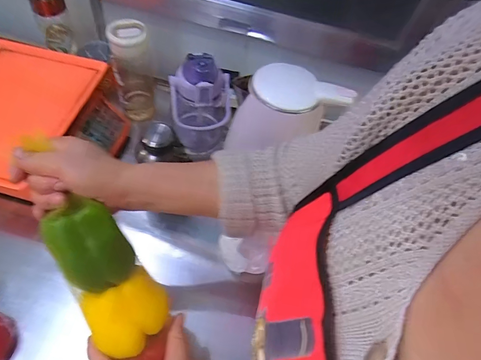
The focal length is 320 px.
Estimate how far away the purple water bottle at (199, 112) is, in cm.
62.5
